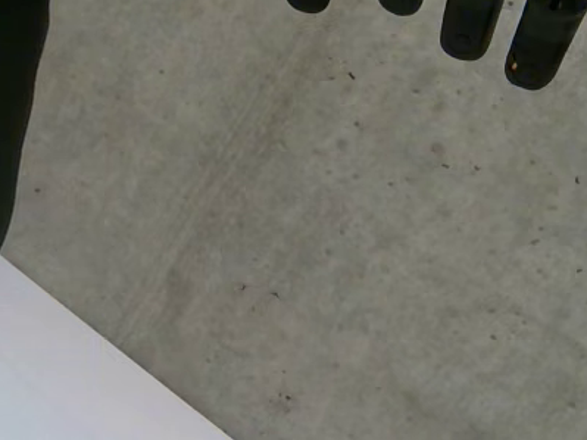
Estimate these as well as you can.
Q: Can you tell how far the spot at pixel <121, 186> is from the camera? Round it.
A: 73 cm
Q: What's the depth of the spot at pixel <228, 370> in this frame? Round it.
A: 68 cm
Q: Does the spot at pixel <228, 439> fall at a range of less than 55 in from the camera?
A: Yes
